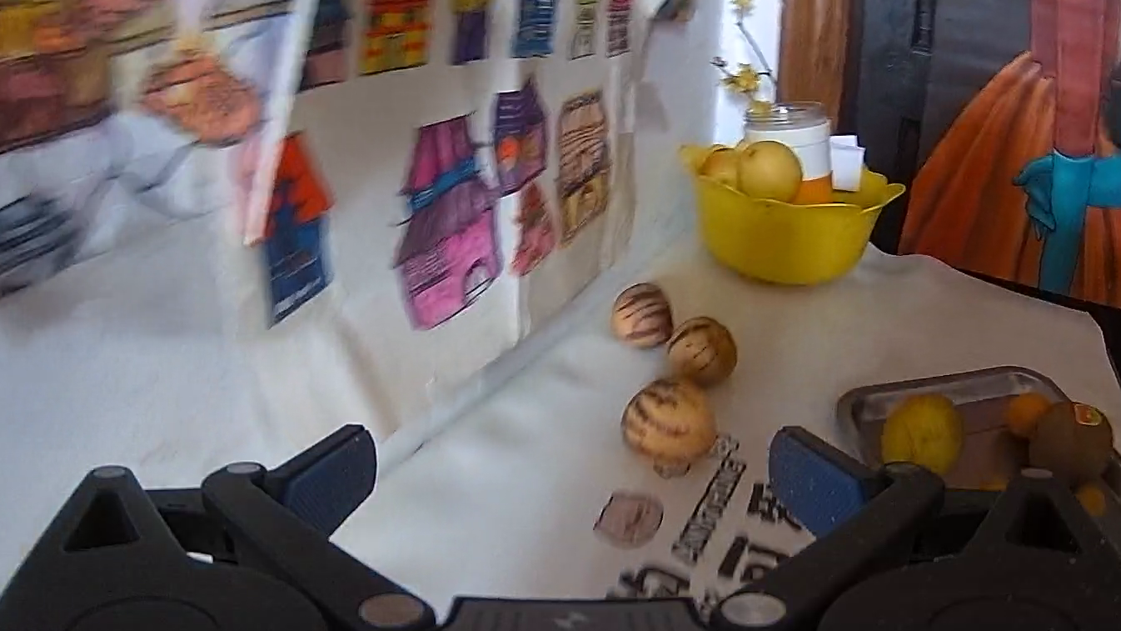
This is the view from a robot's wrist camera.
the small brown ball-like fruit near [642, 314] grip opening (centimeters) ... 4.4
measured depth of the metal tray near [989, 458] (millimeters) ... 328
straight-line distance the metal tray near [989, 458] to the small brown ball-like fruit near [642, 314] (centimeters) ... 26.9
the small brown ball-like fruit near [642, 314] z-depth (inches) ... 17.4
